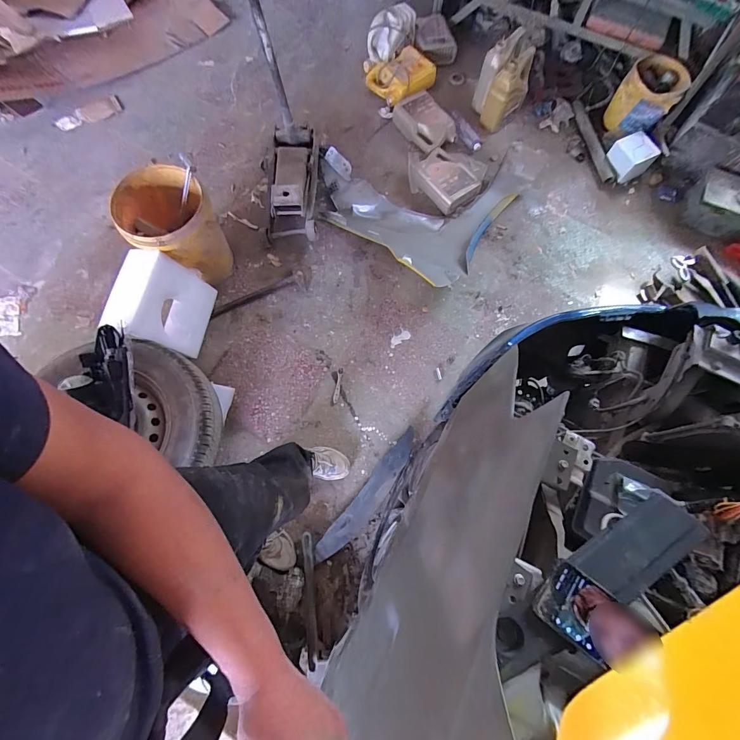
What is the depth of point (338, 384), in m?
1.399
